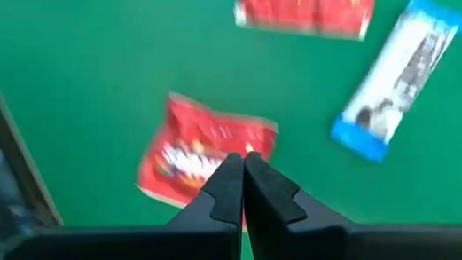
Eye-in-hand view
> In image pixel coordinates, with x growing rightward, does the bar have a smaller x value than the red packet at column 207, row 151?
no
> With the camera held level facing south, which way from centre lies the bar, east or west?
west
